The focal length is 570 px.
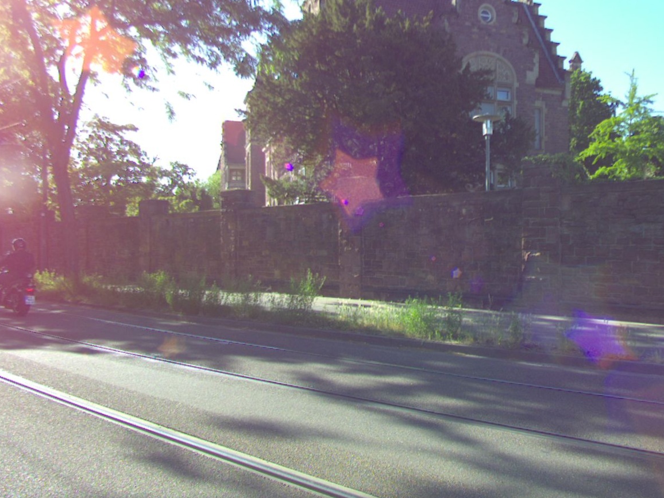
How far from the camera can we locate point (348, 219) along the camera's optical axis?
1349cm

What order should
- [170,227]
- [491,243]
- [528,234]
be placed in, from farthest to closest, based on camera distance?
[170,227]
[491,243]
[528,234]

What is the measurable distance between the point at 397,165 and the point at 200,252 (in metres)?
6.72

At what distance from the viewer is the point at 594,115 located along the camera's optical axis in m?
59.3

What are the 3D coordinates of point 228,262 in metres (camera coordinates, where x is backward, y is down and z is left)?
(-16.82, 0.36, 2.88)

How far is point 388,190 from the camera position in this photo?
20051 mm

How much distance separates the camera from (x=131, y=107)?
2117cm

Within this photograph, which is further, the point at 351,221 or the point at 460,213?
the point at 351,221

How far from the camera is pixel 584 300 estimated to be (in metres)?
9.57

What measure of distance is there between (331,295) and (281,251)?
7.32 ft

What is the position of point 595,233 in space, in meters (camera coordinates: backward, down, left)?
(-9.42, -0.26, -4.54)

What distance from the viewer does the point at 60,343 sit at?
9785 mm

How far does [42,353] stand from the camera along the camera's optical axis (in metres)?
8.84

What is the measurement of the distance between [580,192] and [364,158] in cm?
1159

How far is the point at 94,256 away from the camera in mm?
23063

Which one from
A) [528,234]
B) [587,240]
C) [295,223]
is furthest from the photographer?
[295,223]

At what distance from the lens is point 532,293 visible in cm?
1019

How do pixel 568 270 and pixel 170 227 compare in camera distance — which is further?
pixel 170 227

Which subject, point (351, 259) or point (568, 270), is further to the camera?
point (351, 259)

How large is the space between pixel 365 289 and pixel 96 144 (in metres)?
39.3

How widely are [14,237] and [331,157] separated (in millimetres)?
16516

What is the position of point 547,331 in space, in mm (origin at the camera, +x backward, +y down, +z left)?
(-8388, 1212, -3261)

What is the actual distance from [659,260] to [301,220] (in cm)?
860
